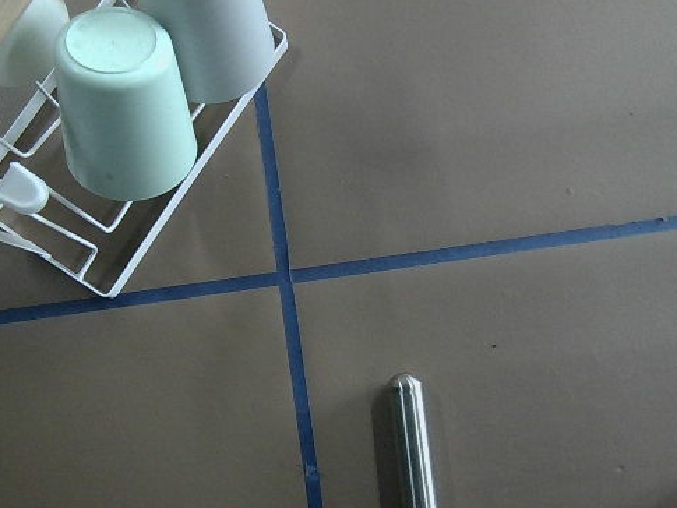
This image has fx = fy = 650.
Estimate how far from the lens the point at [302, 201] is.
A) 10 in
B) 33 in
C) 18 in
C) 18 in
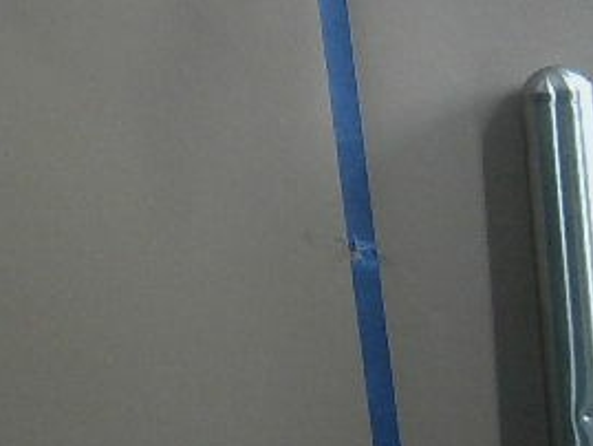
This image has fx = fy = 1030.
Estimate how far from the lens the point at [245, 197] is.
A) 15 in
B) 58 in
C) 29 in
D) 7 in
A) 15 in
